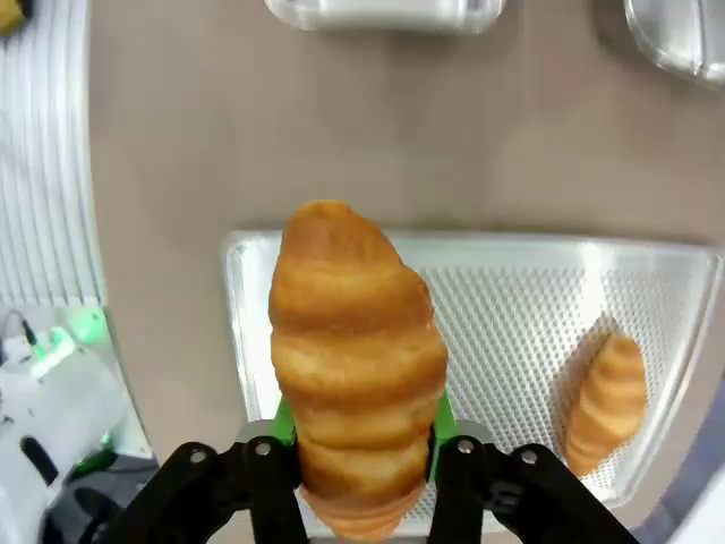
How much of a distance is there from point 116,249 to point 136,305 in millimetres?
46

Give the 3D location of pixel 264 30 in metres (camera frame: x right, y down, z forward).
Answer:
(-0.062, -0.156, 0.219)

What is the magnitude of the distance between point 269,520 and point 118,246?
0.861ft

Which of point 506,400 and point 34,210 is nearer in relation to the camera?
point 506,400

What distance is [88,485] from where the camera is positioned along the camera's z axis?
1.645 m

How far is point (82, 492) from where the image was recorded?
1.646 m

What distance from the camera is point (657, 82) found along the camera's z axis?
22.3cm

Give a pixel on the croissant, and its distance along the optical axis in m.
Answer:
[357, 353], 0.098 m

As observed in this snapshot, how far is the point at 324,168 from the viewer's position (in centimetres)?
25.1

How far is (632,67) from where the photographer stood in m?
0.221

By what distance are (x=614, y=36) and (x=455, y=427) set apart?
0.279 m

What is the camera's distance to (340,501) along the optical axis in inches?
4.21

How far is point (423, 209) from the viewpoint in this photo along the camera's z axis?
0.855 feet

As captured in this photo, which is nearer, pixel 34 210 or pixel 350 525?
pixel 350 525

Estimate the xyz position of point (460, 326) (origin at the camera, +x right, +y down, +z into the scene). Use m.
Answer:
(0.070, 0.034, 0.289)

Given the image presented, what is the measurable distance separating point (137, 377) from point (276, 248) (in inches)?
6.92

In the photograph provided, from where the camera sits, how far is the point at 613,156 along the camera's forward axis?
245 millimetres

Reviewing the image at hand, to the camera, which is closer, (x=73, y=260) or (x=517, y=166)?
(x=517, y=166)
